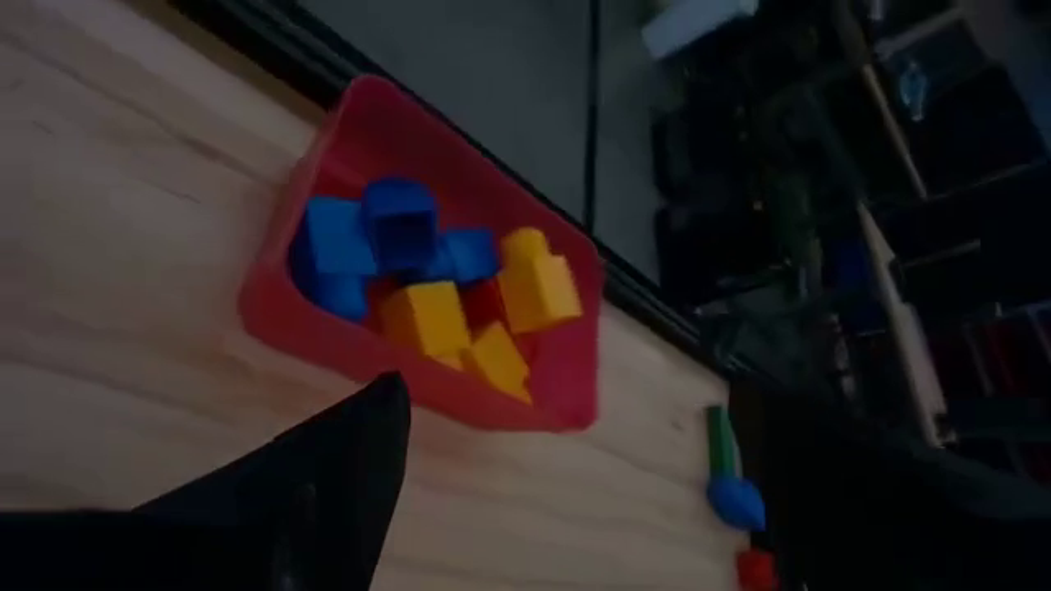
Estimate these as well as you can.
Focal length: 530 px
Question: If the yellow block near <537, 286> is the reference, is the small blue block near <734, 499> farther from the camera or closer?
Answer: farther

Question: Pretend the robot grabs the yellow block near <537, 286> and brings it to the small blue block near <734, 499>. Does the gripper carry it left or right in the frame?
Answer: right

Question: Does the yellow block near <537, 286> measure less than 7cm in width?
Answer: yes

Question: In the photo, compared with the small blue block near <734, 499>, is the yellow block near <537, 286> down or up?
Answer: up

